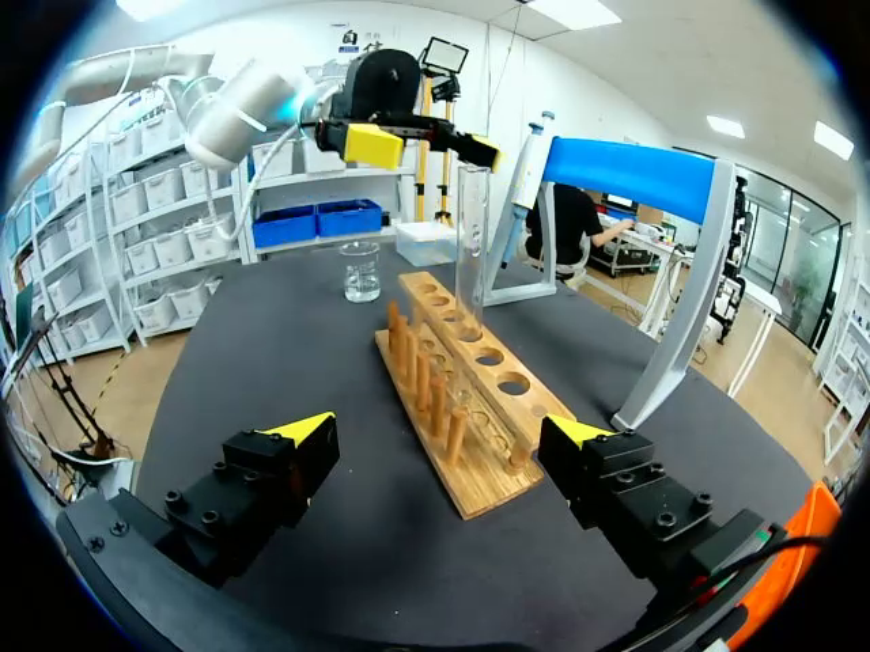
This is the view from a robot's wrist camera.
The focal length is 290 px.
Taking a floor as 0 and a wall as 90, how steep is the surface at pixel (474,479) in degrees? 1
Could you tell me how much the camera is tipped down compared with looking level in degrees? 32
